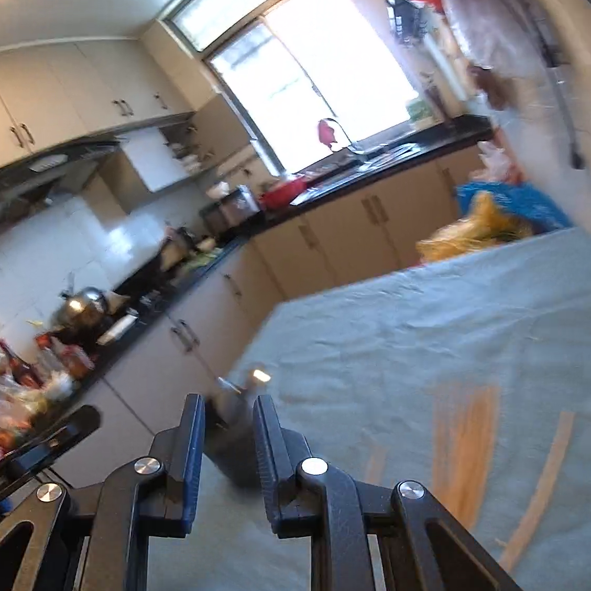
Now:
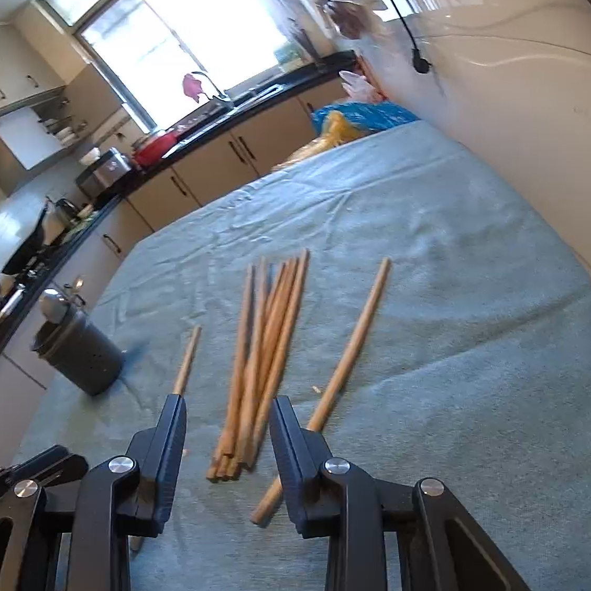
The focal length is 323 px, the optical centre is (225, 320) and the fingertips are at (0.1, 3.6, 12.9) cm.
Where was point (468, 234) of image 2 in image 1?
out of view
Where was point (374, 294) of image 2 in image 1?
[559, 451]
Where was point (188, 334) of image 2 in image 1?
[368, 450]
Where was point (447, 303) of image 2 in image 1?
out of view
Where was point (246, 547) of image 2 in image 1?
out of view
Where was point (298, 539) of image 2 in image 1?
out of view
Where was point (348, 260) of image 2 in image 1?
[537, 405]
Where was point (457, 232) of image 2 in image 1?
out of view
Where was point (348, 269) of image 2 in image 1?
[538, 416]
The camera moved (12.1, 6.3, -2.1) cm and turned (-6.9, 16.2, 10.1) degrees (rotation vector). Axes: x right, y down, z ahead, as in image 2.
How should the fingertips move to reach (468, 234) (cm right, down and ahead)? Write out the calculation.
Match in image 1: out of view, so can't triangulate
Estimated depth ≈ 21.8 cm
Right of the camera ≈ 21.7 cm
Down from the camera ≈ -7.7 cm
Offset = (right, down, depth) - fingertips = (21.7, -7.7, 21.8) - (0.1, 3.6, 12.9) = (21.6, -11.3, 8.9) cm
Would the fingertips close on that exact spot? no
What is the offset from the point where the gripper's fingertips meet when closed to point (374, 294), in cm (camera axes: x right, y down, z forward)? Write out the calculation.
Match in image 1: (559, 451)
Lens distortion: too large to triangulate
Estimated depth ≈ 24.3 cm
Right of the camera ≈ 12.2 cm
Down from the camera ≈ -2.2 cm
Offset = (right, down, depth) - fingertips = (12.2, -2.2, 24.3) - (0.1, 3.6, 12.9) = (12.1, -5.8, 11.4) cm
Would the fingertips close on that exact spot? no
